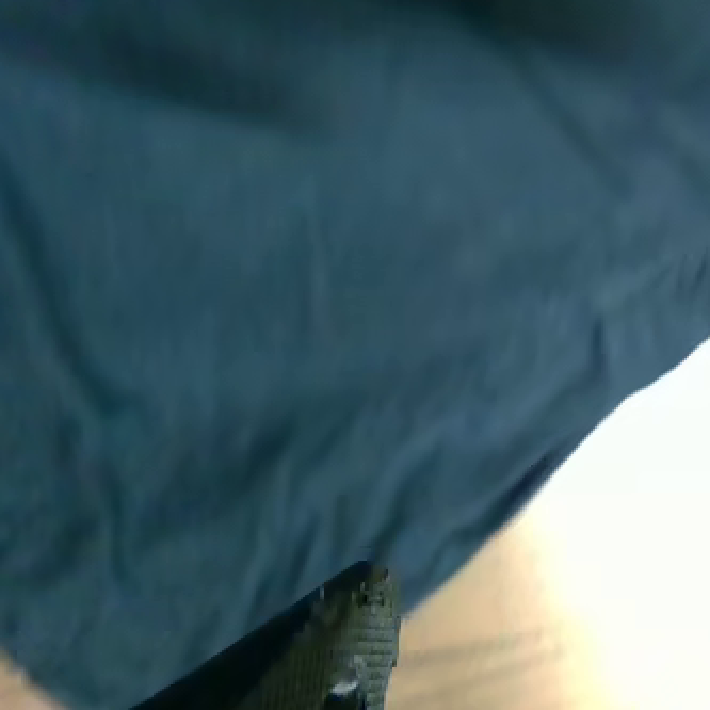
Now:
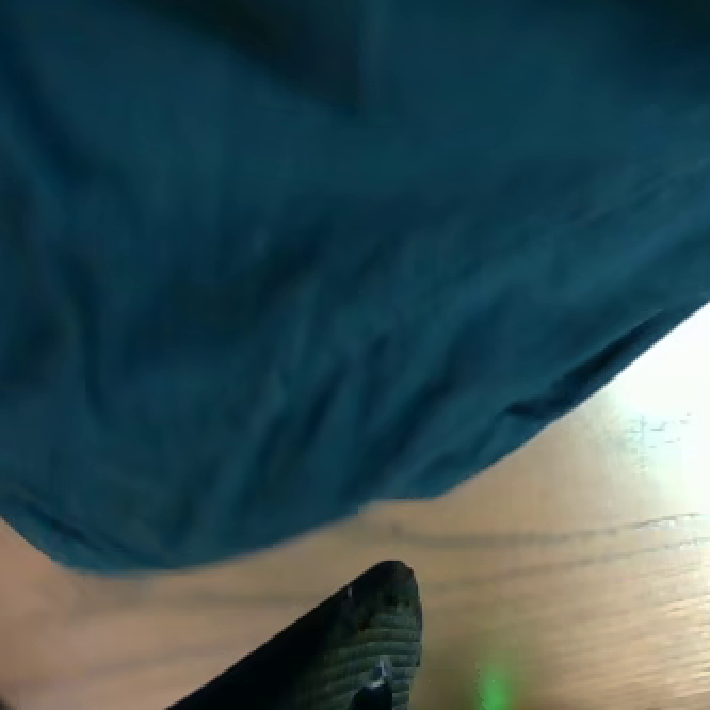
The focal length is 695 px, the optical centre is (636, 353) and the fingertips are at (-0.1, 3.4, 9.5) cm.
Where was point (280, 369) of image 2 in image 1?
[265, 532]
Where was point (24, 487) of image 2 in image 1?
[56, 660]
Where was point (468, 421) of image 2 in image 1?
[421, 545]
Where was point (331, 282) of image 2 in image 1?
[302, 458]
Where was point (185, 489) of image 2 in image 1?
[193, 640]
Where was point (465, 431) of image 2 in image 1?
[421, 554]
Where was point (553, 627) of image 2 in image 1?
out of view
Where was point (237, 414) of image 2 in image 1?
[233, 571]
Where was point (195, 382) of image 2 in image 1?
[198, 550]
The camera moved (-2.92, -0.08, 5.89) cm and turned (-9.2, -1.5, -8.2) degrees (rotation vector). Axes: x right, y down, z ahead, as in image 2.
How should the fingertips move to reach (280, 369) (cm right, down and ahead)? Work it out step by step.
In image 1: (265, 532)
Lens distortion: small
Without the rotation = (265, 532) rotated by (9.2, 1.5, 8.2) degrees = (283, 365)
Shift in y = 365 - 369 = -4 px, too small to triangulate
Estimated depth ~ 18.7 cm
Right of the camera = (x - centre x) * depth / focal length = (280 - 636) * 18.7 / 695 = -9.6 cm
Down from the camera = (y - centre y) * depth / focal length = (369 - 353) * 18.7 / 695 = 0.4 cm
Offset = (right, down, depth) - fingertips = (-9.6, 0.4, 18.7) - (-0.1, 3.4, 9.5) = (-9.5, -3.0, 9.2) cm
Between the fingers? no
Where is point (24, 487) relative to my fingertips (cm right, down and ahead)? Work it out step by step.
In image 1: (56, 660)
Lens distortion: small
Without the rotation = (56, 660) rotated by (9.2, 1.5, 8.2) degrees = (84, 453)
Shift in x = 84 - 24 = 60 px
Pixels from centre = 84 - 636 = -552 px
Depth = (focal length * move right - pixels from centre * move ahead) / shift = (695 * (-2.92) - (-552) * 5.89) / 60 = (-2029.4 - (-3251.28)) / 60 = 1221.88 / 60 = 20.4 cm
Right of the camera ~ -18.2 cm
Down from the camera ~ 4.0 cm
Offset = (right, down, depth) - fingertips = (-18.2, 4.0, 20.4) - (-0.1, 3.4, 9.5) = (-18.1, 0.6, 10.9) cm
Between the fingers? no
